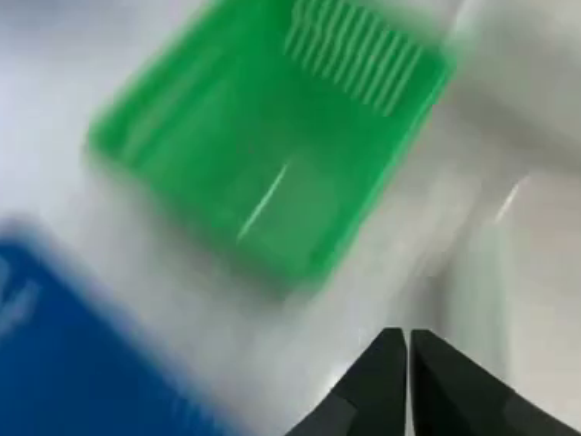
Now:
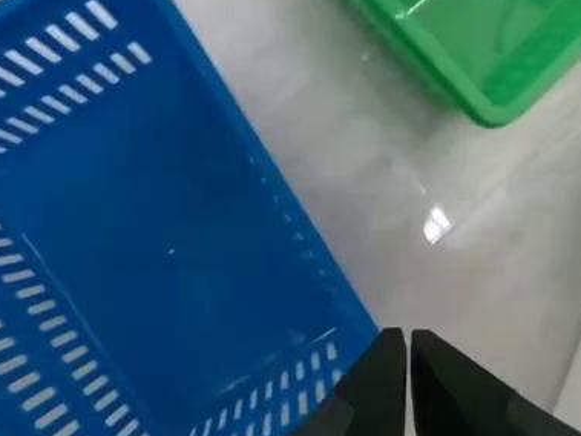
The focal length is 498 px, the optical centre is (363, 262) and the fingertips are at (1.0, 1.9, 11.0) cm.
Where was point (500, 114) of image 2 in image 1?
[320, 274]
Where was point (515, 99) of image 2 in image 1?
[327, 259]
